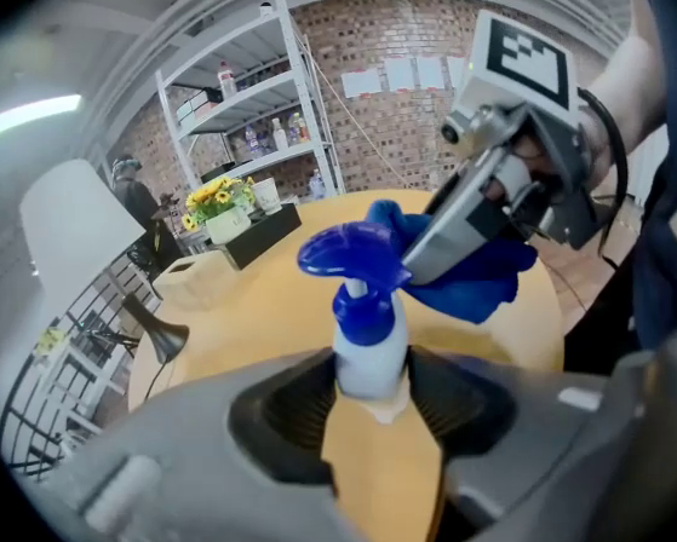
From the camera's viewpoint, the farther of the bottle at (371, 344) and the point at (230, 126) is the point at (230, 126).
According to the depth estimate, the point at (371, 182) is 59.3 inches from the camera.
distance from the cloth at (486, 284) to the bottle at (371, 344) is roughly 3.6 inches
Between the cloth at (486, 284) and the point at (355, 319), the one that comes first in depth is the point at (355, 319).
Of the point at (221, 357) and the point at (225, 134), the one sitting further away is the point at (225, 134).
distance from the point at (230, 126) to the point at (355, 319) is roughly 75.7 inches
